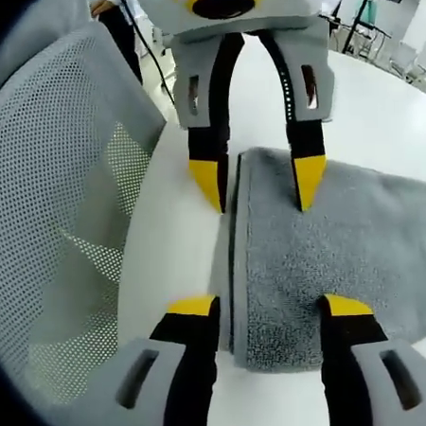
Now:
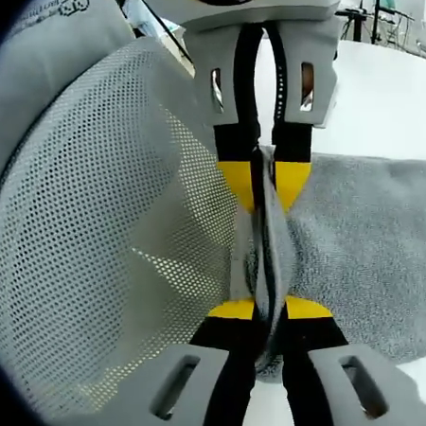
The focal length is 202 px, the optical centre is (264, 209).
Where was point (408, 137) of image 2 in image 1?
[339, 139]
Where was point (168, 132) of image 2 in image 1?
[93, 116]
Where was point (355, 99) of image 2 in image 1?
hidden
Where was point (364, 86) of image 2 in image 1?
hidden
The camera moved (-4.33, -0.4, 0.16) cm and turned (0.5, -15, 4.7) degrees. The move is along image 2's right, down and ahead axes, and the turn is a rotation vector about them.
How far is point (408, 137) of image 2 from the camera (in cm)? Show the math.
Match in image 1: (339, 139)
Lens distortion: too large to triangulate
Estimated depth ≈ 20.0 cm
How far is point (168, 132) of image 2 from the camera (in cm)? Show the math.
Match in image 1: (93, 116)
Lens distortion: too large to triangulate
Estimated depth ≈ 15.6 cm
